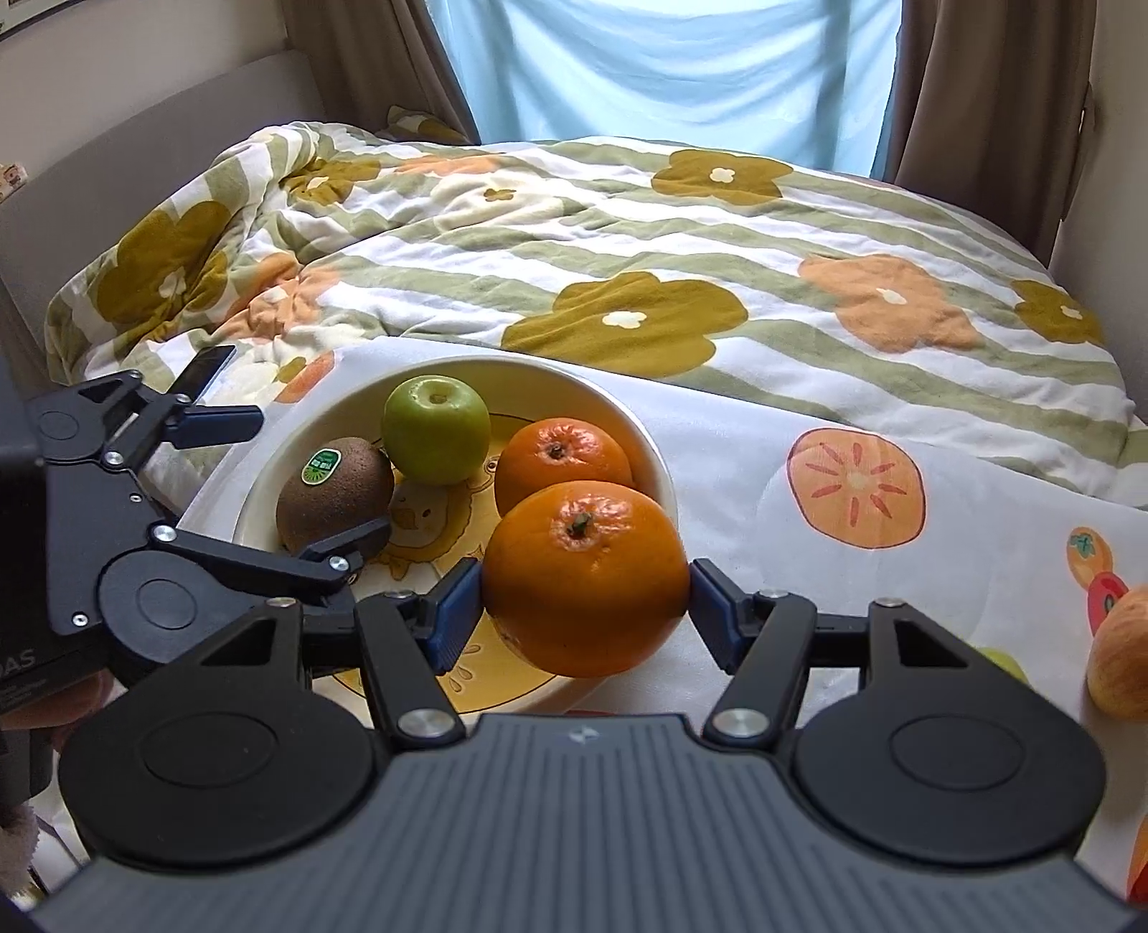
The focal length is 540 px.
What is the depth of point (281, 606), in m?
0.09
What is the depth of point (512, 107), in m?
1.37
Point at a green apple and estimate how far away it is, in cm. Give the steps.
Position in the image: (436, 423)
Opposite edges: (436, 375), (436, 484)
Span in pixels = 484 - 375 = 109 px
Real span ~ 5.1 cm
Distance from the camera = focal length * real span / span in pixels = 540 * 5.1 / 109 = 25.3 cm
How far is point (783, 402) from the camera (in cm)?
54.2
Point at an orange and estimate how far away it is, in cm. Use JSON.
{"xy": [583, 568], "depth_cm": 11.9}
